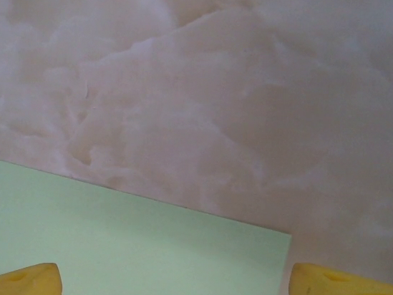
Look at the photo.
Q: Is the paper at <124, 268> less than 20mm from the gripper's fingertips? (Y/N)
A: N
